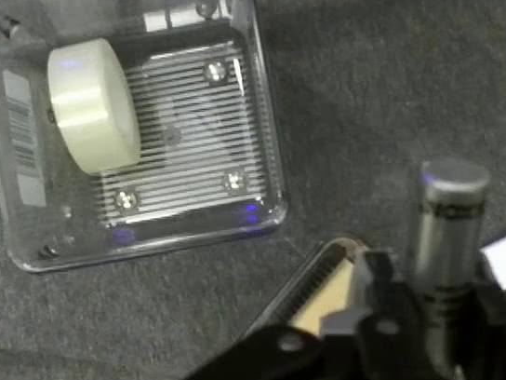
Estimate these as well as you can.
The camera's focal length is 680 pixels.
[INFO] object length the tape roll at [88, 84] (cm): 5.2
[INFO] the tape roll at [88, 84] or the grey marker at [452, 179] farther away: tape roll
